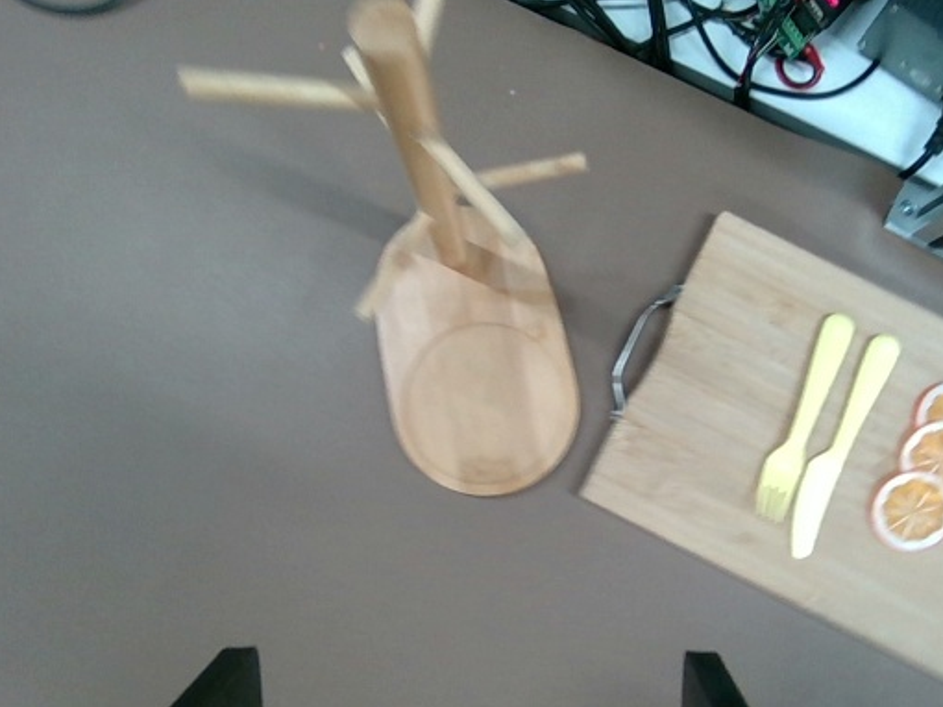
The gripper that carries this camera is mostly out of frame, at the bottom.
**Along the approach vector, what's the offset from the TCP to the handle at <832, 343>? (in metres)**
The forward distance from the fingertips along the gripper's pointing direction to the handle at <832, 343> is 0.364 metres.

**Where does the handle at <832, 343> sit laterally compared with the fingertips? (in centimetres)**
The arm's lateral step to align the jaws with the handle at <832, 343> is 24.0 centimetres to the right.

